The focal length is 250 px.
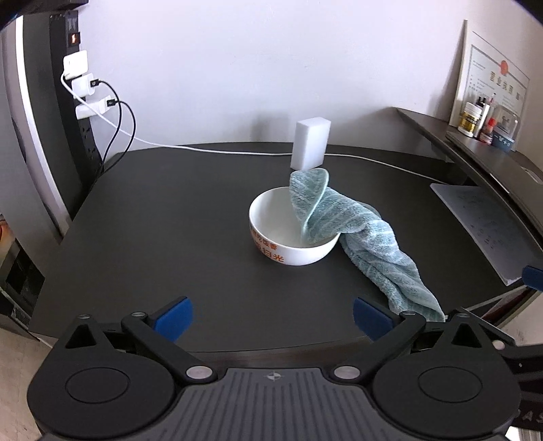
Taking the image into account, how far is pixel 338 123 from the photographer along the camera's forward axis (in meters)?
0.522

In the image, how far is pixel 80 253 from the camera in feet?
0.946

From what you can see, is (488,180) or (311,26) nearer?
(488,180)

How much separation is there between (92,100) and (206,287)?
0.521m

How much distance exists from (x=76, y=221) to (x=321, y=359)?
42.9 centimetres

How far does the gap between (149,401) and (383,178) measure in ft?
1.732

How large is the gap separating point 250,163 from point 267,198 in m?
0.182

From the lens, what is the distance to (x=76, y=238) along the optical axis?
1.005 ft

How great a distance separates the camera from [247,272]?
0.973 feet

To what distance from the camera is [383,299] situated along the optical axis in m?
0.280

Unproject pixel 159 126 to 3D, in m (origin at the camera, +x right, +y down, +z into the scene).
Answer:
(-0.264, -0.259, 0.489)

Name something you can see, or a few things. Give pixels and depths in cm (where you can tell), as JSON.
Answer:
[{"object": "white cable", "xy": [217, 151]}, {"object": "white sponge block", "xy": [310, 144], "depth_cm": 42.5}, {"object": "white bowl", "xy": [288, 234], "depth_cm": 33.3}]

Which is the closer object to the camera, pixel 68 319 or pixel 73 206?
pixel 68 319

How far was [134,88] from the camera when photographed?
41.3 centimetres

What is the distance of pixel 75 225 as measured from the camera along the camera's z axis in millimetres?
327

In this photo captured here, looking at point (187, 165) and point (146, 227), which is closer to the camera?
point (146, 227)

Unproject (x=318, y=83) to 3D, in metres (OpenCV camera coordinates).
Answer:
(0.092, -0.332, 0.453)

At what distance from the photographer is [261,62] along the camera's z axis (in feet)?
1.366
